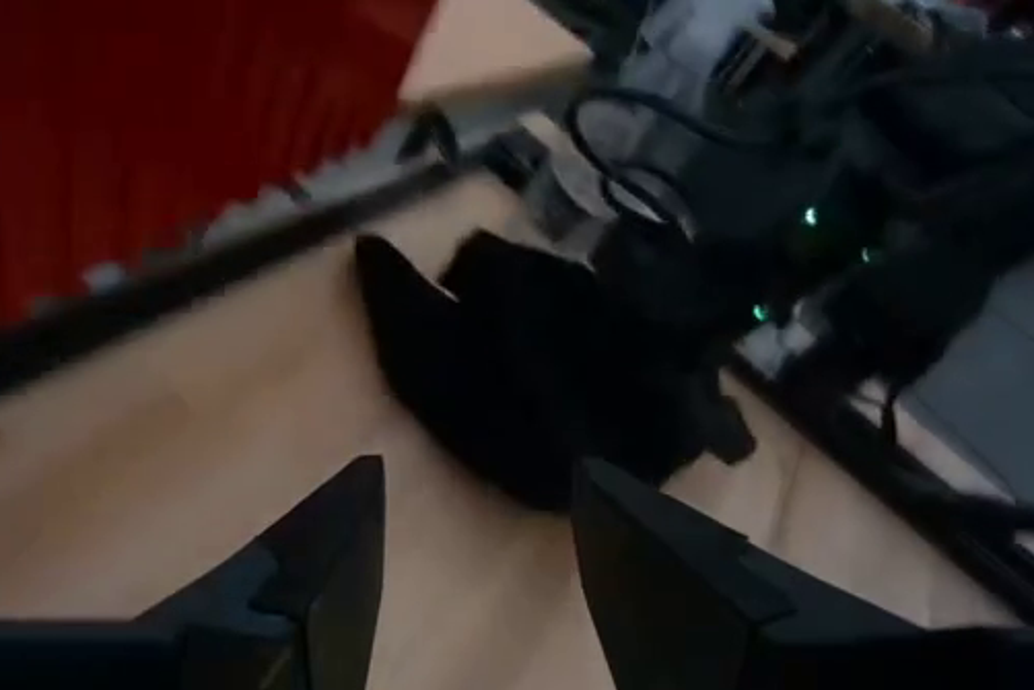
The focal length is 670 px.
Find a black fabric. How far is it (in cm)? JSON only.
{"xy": [530, 369], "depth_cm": 40.8}
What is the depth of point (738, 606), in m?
0.062
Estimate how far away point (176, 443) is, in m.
0.347
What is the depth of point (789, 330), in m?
0.629
